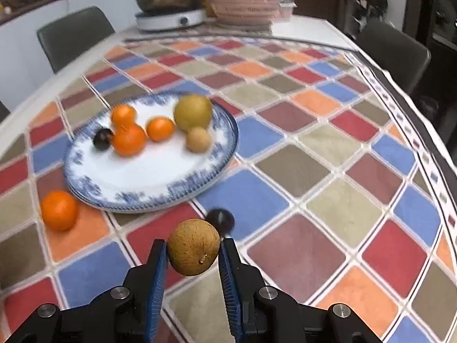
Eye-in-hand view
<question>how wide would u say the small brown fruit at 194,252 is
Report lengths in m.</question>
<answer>About 0.023 metres.</answer>
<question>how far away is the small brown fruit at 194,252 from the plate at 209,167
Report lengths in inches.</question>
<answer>About 6.0 inches.</answer>
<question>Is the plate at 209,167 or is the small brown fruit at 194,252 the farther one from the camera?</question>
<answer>The plate.</answer>
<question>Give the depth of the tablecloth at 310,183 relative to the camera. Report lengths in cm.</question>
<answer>About 23.8 centimetres.</answer>
